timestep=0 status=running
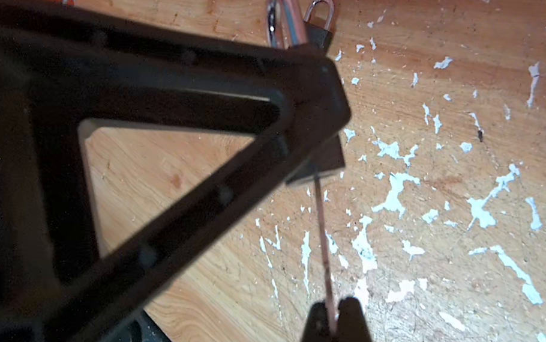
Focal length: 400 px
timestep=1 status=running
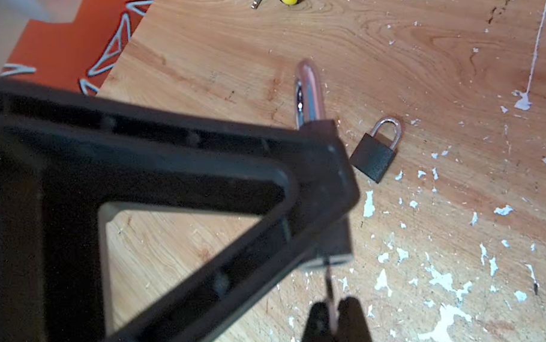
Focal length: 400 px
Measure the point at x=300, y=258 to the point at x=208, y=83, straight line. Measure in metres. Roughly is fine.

0.44

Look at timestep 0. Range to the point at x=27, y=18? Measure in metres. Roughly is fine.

0.07

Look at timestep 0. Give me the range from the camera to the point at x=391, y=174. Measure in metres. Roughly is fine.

0.26

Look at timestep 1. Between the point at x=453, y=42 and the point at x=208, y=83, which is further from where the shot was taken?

point at x=208, y=83

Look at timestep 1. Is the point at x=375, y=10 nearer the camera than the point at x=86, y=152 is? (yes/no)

no

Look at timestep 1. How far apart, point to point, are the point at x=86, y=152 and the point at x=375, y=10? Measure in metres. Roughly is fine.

0.36

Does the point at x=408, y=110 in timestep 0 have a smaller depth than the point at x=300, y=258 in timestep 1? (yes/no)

no

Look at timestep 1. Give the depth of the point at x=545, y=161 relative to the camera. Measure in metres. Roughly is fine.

0.26

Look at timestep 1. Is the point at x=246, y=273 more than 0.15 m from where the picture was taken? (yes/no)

no

